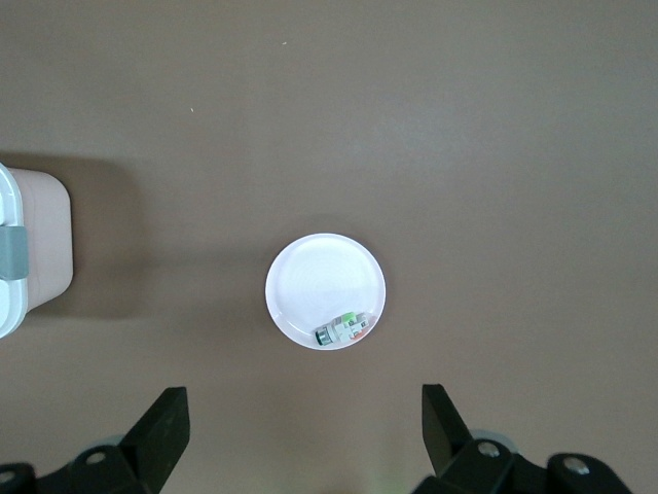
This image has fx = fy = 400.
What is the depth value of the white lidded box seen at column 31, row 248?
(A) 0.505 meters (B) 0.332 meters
A
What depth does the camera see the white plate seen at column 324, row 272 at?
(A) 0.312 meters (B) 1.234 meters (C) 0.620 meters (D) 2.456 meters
C
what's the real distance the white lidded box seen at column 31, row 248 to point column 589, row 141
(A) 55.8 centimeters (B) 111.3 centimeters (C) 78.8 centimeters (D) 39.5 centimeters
C
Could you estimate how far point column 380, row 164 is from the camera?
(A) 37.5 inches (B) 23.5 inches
B
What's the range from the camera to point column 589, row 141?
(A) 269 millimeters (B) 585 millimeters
B
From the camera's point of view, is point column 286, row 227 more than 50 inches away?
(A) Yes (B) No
B
